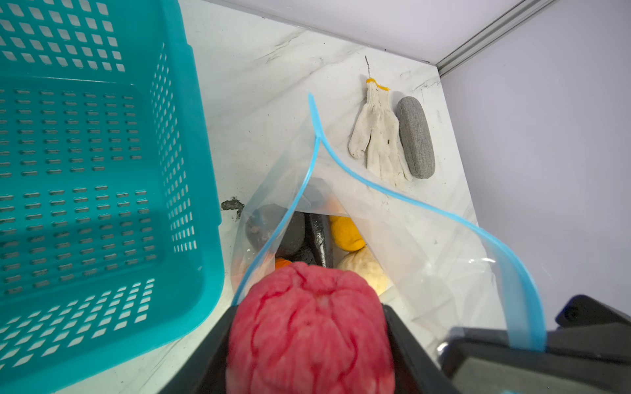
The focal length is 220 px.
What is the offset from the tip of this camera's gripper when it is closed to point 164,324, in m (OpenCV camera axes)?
(-0.090, 0.026, 0.045)

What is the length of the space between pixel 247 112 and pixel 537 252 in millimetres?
700

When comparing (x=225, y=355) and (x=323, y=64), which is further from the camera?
(x=323, y=64)

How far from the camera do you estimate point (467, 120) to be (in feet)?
1.998

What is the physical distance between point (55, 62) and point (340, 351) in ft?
1.047

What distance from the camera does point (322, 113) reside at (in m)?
0.373

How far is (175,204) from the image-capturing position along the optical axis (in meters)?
0.203

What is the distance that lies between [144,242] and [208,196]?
0.116 m

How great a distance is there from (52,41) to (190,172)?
172 millimetres

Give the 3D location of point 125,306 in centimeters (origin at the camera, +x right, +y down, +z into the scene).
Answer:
(-13.7, 7.8, 16.4)

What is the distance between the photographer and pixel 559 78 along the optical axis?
1.521ft

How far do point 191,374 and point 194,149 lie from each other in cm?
14.5

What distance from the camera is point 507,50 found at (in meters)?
0.525

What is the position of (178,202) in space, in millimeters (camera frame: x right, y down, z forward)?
(-116, 7, 196)

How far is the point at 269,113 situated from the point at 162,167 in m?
0.158

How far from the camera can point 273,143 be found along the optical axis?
12.54 inches

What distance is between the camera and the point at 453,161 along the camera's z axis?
21.89 inches

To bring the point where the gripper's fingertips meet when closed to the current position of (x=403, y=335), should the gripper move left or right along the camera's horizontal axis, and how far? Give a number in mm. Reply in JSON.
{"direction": "right", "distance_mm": 30}

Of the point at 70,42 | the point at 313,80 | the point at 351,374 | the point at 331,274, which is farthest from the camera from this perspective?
the point at 313,80

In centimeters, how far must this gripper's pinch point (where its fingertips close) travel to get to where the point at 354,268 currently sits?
19.9

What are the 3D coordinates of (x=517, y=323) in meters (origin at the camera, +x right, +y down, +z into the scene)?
(0.077, 0.045, 0.082)

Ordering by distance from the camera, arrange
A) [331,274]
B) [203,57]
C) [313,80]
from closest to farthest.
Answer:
[331,274], [203,57], [313,80]

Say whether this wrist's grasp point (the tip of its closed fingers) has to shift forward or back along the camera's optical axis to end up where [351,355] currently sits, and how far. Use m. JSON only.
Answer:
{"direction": "back", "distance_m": 0.026}

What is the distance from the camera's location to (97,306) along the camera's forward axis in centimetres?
16.9

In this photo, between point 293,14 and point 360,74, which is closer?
point 293,14

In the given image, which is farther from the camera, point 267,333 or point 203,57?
point 203,57

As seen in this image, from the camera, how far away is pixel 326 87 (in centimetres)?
38.8
